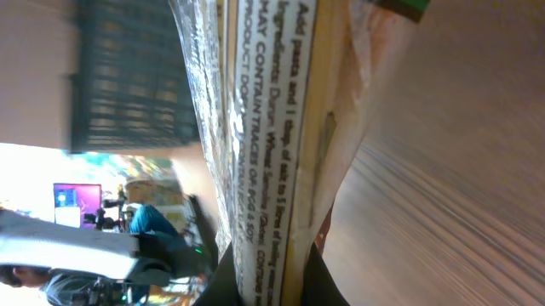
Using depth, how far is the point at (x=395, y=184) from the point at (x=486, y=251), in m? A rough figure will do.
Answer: 0.08 metres
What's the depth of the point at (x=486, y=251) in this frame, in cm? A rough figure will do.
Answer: 18 centimetres
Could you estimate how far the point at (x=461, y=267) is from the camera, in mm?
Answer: 190 millimetres
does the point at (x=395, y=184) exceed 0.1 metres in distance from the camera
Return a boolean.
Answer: true
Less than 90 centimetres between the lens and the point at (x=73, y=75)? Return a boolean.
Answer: true
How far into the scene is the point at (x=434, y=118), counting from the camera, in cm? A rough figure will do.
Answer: 21 centimetres
